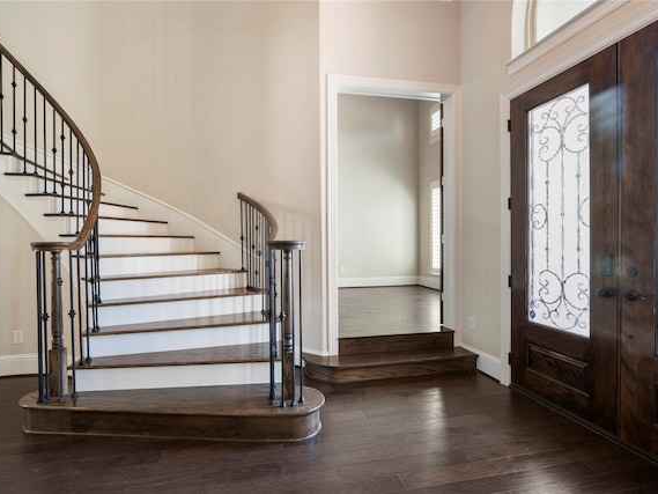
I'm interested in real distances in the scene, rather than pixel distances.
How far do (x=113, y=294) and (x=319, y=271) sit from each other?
71.3 inches

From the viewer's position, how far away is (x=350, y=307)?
511cm

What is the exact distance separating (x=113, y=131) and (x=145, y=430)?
3.47m

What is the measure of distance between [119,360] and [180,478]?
108 centimetres

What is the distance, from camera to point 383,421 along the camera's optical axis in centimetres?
245

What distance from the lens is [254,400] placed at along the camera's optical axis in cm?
233

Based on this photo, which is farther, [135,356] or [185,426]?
[135,356]

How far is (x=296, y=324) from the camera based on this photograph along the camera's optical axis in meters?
3.61

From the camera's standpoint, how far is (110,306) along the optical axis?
273cm

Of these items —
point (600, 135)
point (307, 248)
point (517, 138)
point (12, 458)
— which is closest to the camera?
point (12, 458)

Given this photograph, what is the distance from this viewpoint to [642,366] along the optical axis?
6.93 feet

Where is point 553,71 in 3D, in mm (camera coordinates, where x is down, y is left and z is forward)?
(-1274, -1619, 2637)

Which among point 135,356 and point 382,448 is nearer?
point 382,448

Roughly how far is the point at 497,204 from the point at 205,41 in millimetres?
3588

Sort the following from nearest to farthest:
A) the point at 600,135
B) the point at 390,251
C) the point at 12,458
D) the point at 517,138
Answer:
the point at 12,458 → the point at 600,135 → the point at 517,138 → the point at 390,251

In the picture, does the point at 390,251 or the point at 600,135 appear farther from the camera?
the point at 390,251

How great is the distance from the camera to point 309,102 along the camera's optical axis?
3.46 meters

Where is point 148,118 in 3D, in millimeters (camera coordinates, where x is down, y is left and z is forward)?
(-1525, 2146, 4134)

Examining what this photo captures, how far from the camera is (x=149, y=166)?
4177mm

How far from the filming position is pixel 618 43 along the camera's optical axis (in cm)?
222

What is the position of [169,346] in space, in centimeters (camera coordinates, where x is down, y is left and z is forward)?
(78, 125, 273)

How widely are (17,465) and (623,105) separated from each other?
4054 millimetres

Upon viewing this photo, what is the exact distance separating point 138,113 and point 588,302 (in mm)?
4756
